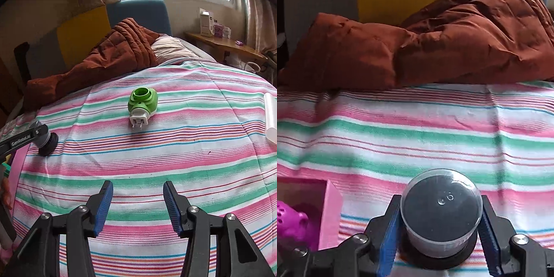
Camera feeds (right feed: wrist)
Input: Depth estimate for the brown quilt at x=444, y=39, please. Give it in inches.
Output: 9.4 inches
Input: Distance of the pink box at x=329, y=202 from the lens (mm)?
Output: 133 millimeters
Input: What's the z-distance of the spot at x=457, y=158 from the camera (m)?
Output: 0.191 meters
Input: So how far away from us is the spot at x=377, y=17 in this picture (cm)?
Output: 67.5 centimeters
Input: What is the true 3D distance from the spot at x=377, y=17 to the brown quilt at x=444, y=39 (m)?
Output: 0.579 meters
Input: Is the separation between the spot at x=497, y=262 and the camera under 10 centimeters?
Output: yes
